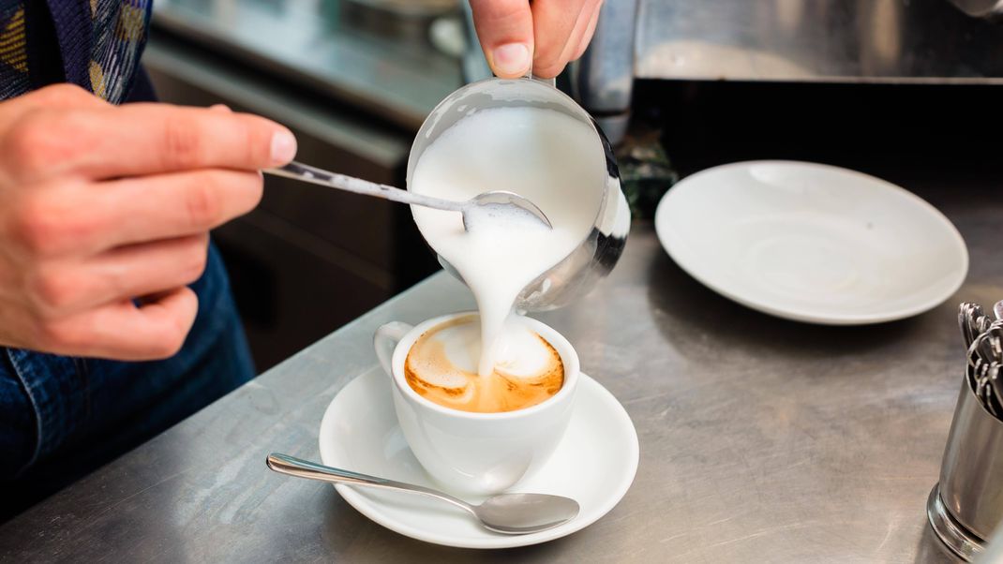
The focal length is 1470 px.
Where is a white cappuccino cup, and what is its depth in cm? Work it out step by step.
Position in the image: (473, 433)
Endpoints: (391, 387), (556, 447)
Size in pixels = √((556 − 391)² + (447 − 387)²) = 176 px
True size ≈ 8.0 cm
Depth = focal length × true size / size in pixels = 1470 × 8.0 / 176 = 66.8 cm
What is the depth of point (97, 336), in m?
0.567
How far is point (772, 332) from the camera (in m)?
0.851
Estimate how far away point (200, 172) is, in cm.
55.6
